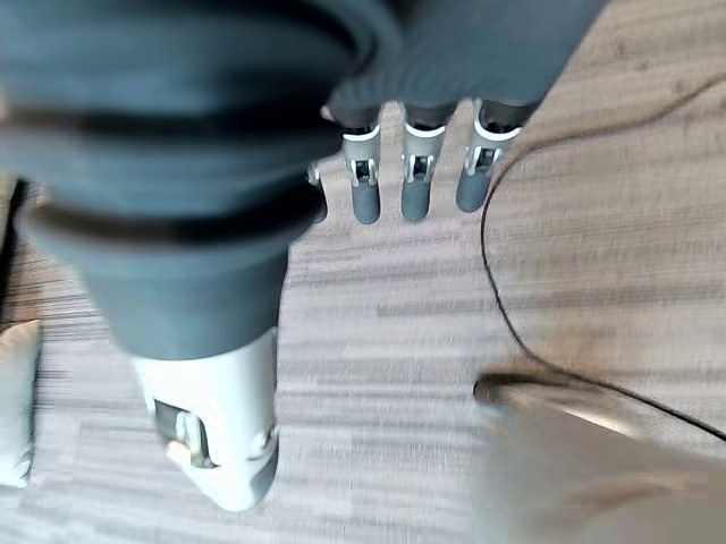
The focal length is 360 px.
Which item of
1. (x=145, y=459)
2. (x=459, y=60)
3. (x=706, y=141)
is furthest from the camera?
(x=145, y=459)

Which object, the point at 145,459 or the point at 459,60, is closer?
the point at 459,60

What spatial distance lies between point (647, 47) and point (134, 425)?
123.3 centimetres

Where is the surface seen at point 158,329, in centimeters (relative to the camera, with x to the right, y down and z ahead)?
(-3.5, 0.7, 6.6)

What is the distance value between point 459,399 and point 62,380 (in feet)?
3.13

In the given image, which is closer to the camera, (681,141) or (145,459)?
(681,141)

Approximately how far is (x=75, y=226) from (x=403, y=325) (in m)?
0.61

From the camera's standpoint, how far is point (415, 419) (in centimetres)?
61.1

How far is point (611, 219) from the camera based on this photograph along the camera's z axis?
57.1 centimetres

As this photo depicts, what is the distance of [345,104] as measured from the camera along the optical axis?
0.08 metres

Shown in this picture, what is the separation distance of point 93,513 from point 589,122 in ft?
4.12

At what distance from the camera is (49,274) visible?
1022 millimetres

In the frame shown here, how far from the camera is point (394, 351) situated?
2.108ft

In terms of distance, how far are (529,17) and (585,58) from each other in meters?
0.78

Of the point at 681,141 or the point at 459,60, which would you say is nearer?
the point at 459,60

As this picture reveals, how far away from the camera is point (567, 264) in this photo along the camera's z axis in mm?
581

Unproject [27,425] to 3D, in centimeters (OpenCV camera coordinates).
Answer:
(-80.6, 34.2, 89.9)

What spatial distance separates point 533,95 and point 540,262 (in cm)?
57.4

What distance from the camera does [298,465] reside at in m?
0.66

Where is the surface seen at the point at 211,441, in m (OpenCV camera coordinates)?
(-0.035, 0.039, 0.093)

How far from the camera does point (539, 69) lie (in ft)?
0.26

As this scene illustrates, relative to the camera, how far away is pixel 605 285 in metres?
0.56

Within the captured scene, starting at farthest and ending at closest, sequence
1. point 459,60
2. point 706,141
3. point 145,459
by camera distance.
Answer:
point 145,459 > point 706,141 > point 459,60
